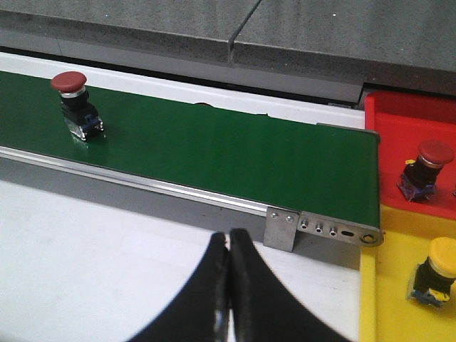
If the gripper stays where it is, which is farther from its fingertips, the yellow button near [442, 247] or the red button near [70, 81]?
[1] the red button
[2] the yellow button
-> 1
For the gripper to back away from the yellow tray near [393, 318], is the correct image-space direction up or down?
[1] up
[2] down
-> 1
In the wrist camera image, does the red button near [70, 81] need to be moved right or left to be at the yellow tray near [393, 318]?
[1] right
[2] left
-> 1
If the gripper moves 10 cm forward, will its fingertips undershoot the yellow tray near [393, 318]?
[1] Yes
[2] No
-> 1
